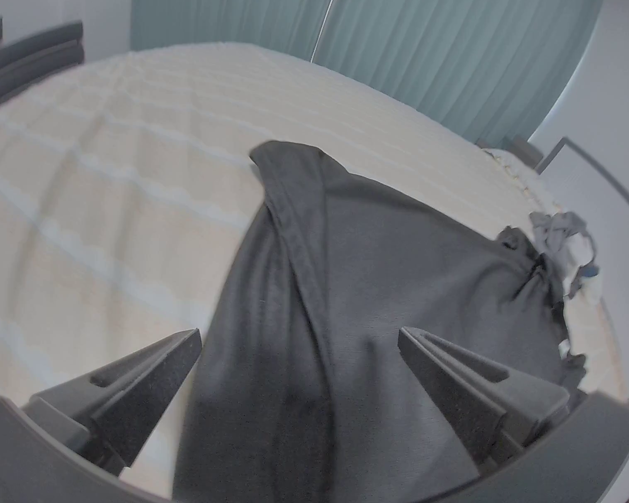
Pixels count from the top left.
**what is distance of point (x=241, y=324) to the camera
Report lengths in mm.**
approx. 114 mm

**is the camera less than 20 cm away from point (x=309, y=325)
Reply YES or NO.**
YES

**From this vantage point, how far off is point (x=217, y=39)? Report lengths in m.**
approx. 0.985 m

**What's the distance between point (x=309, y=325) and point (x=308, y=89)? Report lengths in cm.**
approx. 56.3 cm

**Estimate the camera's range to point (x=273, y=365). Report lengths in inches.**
approx. 4.3 in

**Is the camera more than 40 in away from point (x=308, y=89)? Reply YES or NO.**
NO

